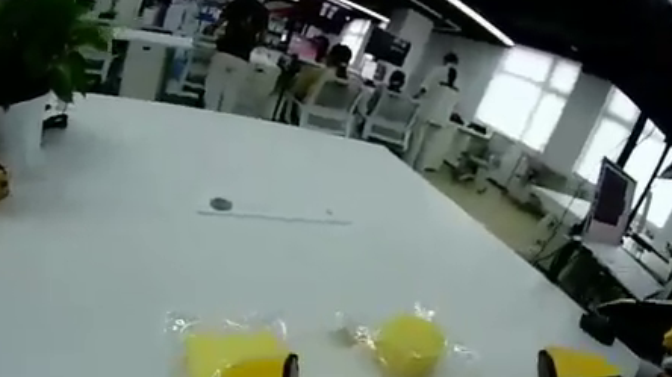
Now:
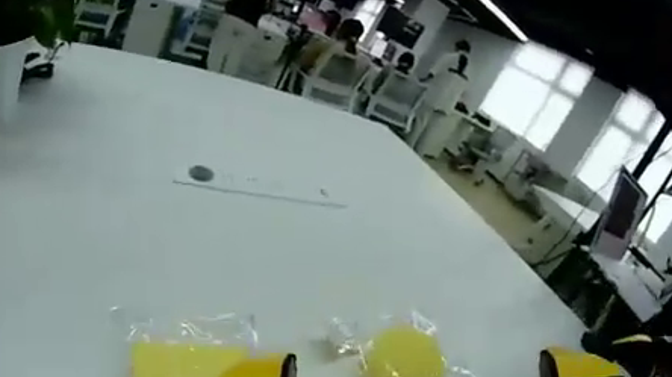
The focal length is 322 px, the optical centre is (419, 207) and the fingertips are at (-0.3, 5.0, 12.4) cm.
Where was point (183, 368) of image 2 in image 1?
[229, 349]
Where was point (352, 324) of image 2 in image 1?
[362, 315]
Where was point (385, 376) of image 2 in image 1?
[393, 356]
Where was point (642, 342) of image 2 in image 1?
[626, 304]
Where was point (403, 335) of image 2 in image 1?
[406, 321]
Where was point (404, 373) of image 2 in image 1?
[408, 350]
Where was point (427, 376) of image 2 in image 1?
[428, 352]
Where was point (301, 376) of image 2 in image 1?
[311, 369]
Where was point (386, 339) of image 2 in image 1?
[392, 327]
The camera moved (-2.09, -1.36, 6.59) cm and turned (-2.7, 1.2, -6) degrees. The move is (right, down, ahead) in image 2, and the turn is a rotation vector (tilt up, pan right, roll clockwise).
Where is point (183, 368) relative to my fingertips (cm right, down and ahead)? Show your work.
Same point in image 1: (229, 349)
Lens distortion: too large to triangulate
Depth by eye ≈ 14.8 cm
Right of the camera ≈ -15.4 cm
Down from the camera ≈ 10.5 cm
From the fingertips = (right, down, depth) − fingertips = (-15.4, 10.5, 14.8) − (-0.3, 5.0, 12.4) = (-15.1, 5.5, 2.4) cm
If I closed now, would that point be between the fingertips? no
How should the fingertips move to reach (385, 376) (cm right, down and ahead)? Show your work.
Same point in image 1: (393, 356)
Lens distortion: too large to triangulate
Depth by eye ≈ 25.4 cm
Right of the camera ≈ -3.0 cm
Down from the camera ≈ 14.8 cm
From the fingertips = (right, down, depth) − fingertips = (-3.0, 14.8, 25.4) − (-0.3, 5.0, 12.4) = (-2.7, 9.8, 13.0) cm
If I closed now, would that point be between the fingertips? no
